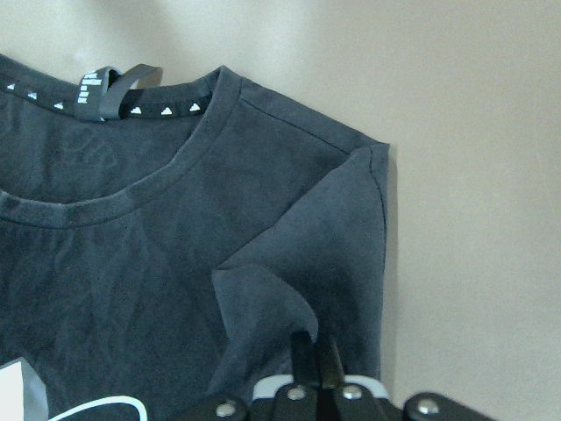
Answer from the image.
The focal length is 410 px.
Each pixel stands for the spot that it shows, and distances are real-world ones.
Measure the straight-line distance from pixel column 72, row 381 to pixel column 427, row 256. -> about 207 mm
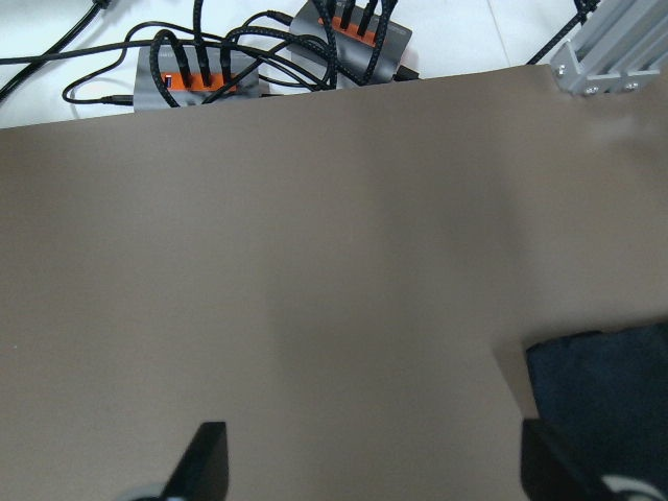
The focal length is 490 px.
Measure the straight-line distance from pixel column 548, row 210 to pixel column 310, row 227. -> about 142 mm
